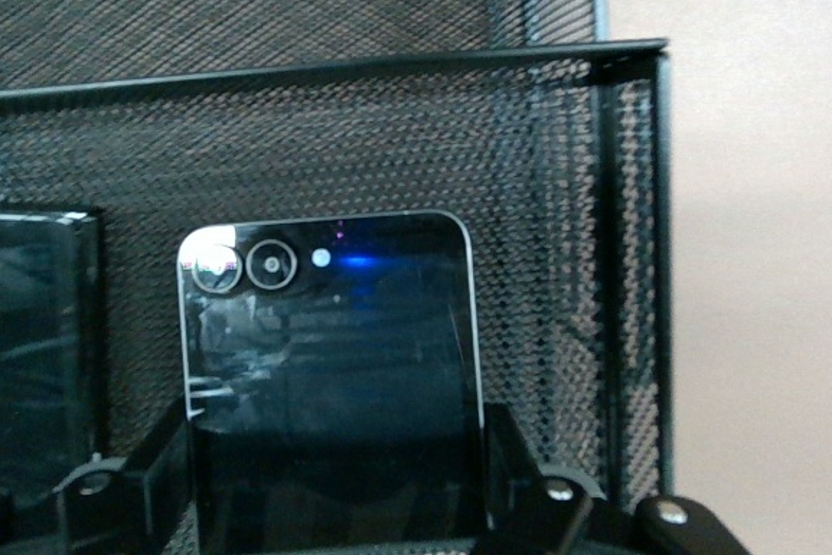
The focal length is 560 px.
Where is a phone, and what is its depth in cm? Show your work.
Location: (333, 405)
Opposite edges: (187, 394), (479, 374)
Size in the image = √((479 - 187)² + (394 - 374)²) = 293 px
True size ≈ 7.4 cm
Depth = focal length × true size / size in the image = 560 × 7.4 / 293 = 14.1 cm
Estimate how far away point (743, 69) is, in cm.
27.7
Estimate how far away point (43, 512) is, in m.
0.110
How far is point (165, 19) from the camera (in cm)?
25.8
